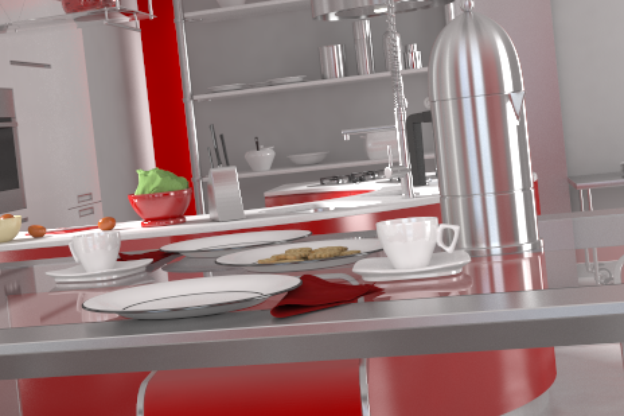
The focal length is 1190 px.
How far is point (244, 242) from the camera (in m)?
1.674
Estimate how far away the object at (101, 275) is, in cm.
154.1
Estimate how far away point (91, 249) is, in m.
1.518
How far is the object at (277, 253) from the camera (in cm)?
142.8
